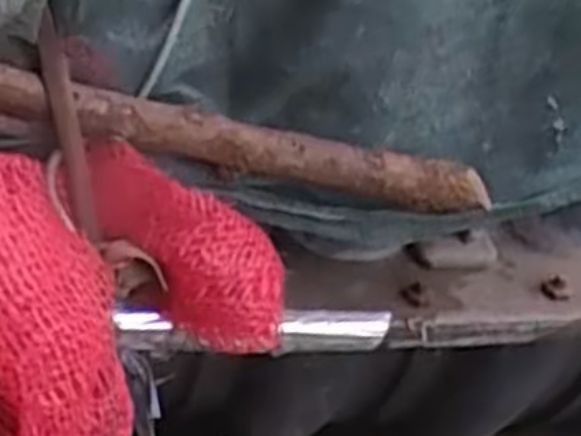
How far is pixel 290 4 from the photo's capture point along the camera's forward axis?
0.49 m

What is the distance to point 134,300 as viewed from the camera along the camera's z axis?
1.653ft

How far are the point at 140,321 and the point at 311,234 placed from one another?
0.10 meters

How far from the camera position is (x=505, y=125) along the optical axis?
53.0 cm

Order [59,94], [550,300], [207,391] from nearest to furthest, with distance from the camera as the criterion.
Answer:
1. [59,94]
2. [550,300]
3. [207,391]

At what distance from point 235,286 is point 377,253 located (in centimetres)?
11.1

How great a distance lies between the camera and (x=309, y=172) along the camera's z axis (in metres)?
0.49

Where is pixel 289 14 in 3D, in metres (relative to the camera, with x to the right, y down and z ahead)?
(-0.001, -0.100, 0.488)

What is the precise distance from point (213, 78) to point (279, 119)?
0.04 meters

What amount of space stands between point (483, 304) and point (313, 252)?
0.10 meters

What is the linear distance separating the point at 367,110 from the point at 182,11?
105 millimetres

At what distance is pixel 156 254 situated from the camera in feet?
1.55

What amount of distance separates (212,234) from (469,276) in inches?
6.61

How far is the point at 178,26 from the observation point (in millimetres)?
469

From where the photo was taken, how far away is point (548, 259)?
574 millimetres

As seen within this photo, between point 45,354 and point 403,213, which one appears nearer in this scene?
point 45,354

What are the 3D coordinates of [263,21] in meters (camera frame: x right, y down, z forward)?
(-0.014, -0.098, 0.497)

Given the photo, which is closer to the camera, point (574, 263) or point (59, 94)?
point (59, 94)

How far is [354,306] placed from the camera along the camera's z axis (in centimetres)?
53.1

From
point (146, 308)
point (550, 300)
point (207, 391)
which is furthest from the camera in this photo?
point (207, 391)

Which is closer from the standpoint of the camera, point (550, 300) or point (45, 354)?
point (45, 354)

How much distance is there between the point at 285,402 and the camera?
2.162 ft

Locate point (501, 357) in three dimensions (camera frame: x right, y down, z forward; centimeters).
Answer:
(13.6, 9.1, 64.9)
